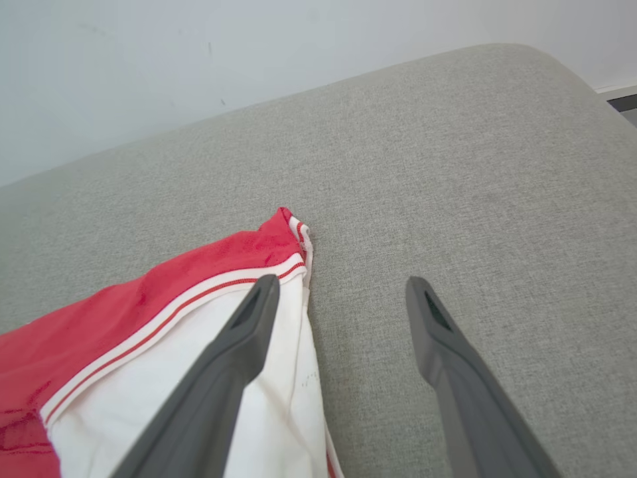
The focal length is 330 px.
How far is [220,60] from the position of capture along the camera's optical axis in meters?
0.565

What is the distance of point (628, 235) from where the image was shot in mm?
174

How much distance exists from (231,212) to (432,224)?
15.2 cm

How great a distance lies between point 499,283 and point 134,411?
204mm

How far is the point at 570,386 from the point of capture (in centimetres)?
14.2

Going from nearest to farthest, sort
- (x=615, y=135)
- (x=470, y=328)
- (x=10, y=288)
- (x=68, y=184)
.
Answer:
(x=470, y=328)
(x=615, y=135)
(x=10, y=288)
(x=68, y=184)

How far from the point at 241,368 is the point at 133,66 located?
2.158 ft

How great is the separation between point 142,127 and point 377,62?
0.467m

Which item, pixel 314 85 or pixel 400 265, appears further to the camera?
pixel 314 85

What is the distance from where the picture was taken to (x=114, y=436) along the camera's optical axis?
0.550 feet

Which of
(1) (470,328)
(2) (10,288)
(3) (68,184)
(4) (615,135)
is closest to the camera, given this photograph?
(1) (470,328)

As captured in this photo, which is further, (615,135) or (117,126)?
(117,126)

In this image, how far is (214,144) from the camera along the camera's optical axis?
0.333 meters

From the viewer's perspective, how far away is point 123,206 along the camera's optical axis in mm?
309

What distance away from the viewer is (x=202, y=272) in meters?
0.204

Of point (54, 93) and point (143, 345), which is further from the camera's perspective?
point (54, 93)

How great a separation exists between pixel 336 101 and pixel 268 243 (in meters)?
0.187

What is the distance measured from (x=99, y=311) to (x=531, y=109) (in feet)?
1.153

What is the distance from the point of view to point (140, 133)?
0.676m

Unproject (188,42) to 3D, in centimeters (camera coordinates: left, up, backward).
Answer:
(21.0, 31.7, -54.0)

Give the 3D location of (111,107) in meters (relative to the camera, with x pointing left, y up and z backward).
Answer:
(0.383, 0.245, -0.630)

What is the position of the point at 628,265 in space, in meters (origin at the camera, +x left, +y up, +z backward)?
(-0.171, -0.015, -0.164)

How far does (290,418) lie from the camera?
0.148m
